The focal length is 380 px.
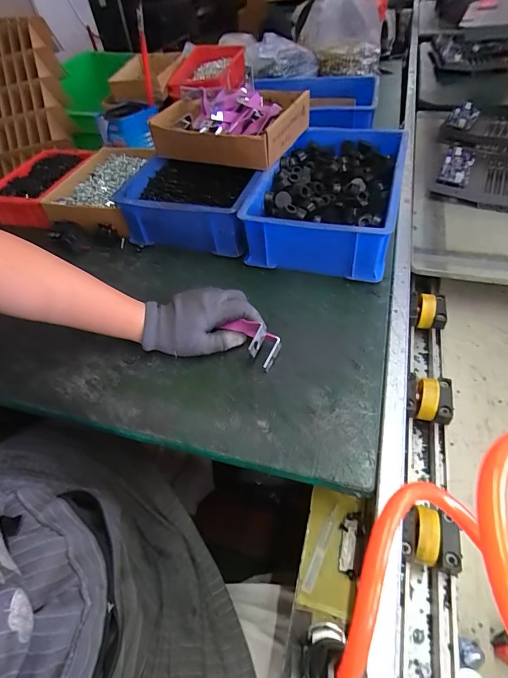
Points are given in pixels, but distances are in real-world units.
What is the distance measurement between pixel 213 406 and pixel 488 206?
548mm

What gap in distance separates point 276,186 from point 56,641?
0.578 m

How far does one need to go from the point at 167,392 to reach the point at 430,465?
11.85 inches

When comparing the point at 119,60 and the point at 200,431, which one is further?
the point at 119,60

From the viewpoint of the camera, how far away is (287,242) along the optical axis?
0.500 m

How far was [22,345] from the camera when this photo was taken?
0.484 meters

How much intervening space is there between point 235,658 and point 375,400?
300 mm

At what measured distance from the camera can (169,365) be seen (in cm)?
44.7

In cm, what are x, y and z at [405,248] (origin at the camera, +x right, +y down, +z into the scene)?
(22.5, -13.3, 55.8)

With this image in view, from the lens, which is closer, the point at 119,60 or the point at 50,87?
the point at 50,87

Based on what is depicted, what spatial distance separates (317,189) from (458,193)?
0.764 feet

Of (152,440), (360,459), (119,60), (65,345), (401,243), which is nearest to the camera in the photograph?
(360,459)

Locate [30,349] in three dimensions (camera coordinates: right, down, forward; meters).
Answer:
(-0.283, 0.014, 0.477)

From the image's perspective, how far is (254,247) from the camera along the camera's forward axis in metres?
0.521

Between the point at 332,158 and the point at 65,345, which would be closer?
the point at 65,345

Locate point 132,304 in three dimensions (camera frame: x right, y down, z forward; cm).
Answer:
(-13.9, -3.9, 42.9)

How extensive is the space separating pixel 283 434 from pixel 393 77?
1.118 m

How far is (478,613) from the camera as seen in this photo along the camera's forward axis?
33.5 centimetres

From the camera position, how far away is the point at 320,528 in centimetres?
38.1

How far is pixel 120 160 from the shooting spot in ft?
2.404

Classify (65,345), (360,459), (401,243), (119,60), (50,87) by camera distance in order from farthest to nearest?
(119,60)
(50,87)
(401,243)
(65,345)
(360,459)

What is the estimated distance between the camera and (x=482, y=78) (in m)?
0.984

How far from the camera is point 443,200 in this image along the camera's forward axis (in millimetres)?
626
